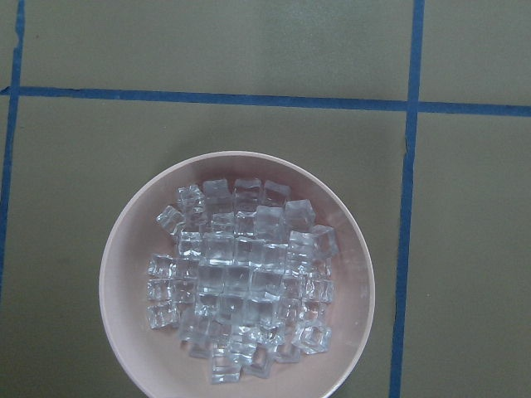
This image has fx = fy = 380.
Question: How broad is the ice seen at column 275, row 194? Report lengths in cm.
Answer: 2.3

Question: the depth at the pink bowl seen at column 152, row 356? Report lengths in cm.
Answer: 31.5

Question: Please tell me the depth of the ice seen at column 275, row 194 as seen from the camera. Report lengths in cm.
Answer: 33.2

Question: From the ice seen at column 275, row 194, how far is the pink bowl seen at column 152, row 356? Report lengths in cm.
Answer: 16.9

